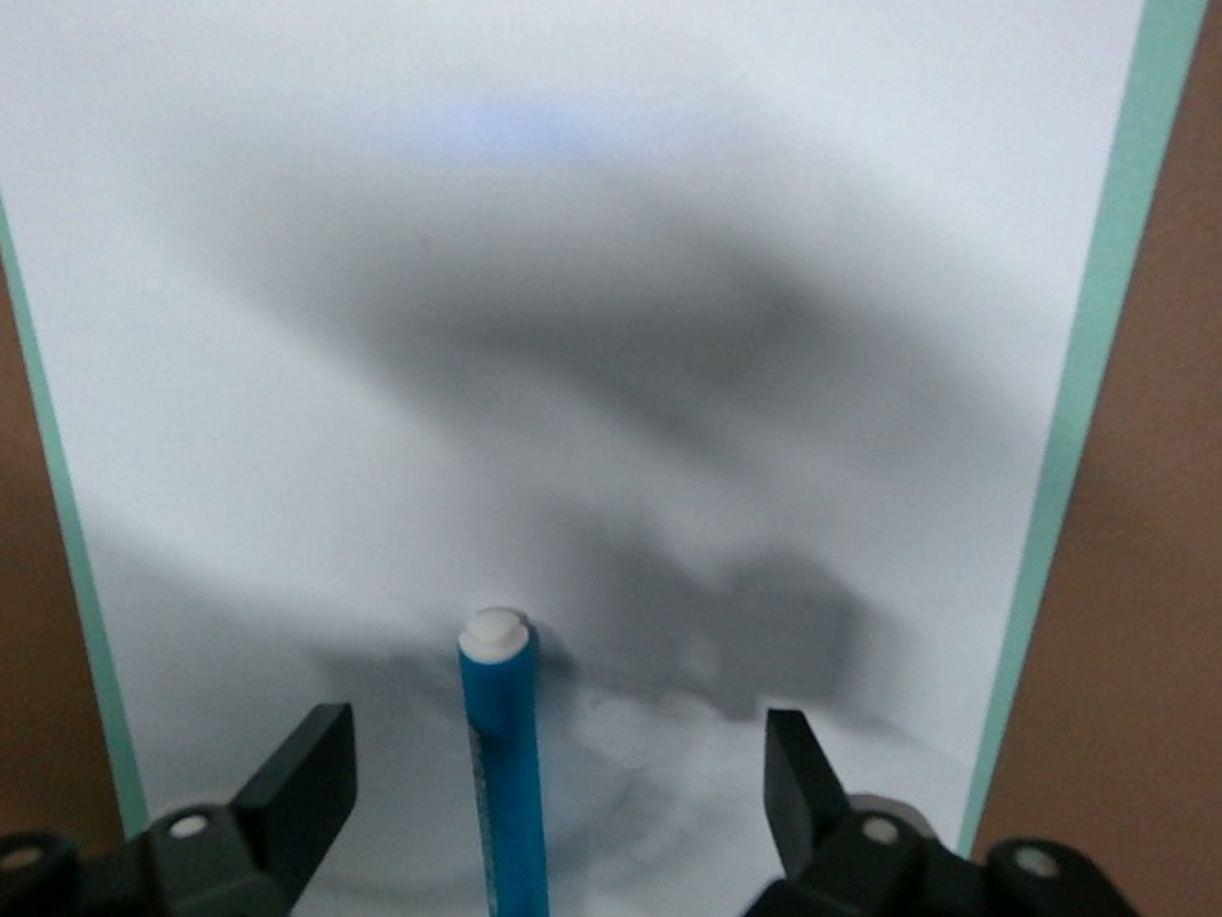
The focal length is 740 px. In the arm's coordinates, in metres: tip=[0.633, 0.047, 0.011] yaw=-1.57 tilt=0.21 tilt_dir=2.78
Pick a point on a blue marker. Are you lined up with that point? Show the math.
Blue marker: pixel (506, 763)
Going straight down, the gripper lands at: (573, 698)
Offset right in the image ≈ -0.013 m
Offset up in the image ≈ -0.007 m
Image right, in the arm's axes = (cos(yaw), sin(yaw)) = (cos(-1.57), sin(-1.57)) = (0.001, -1.000)
Image up, in the arm's axes = (-sin(yaw), cos(yaw)) = (1.000, 0.001)
Move = offset right × image right + offset up × image up = -0.013 × (0.001, -1.000) + (-0.007) × (1.000, 0.001) = (-0.007, 0.013) m
New position = tip + move = (0.633, 0.047) + (-0.007, 0.013) = (0.626, 0.060) m
Distance to move = √((-0.007)² + 0.013²) = 0.015 m
Lined up (within 0.02 m)? 0.015 < 0.02, so yes
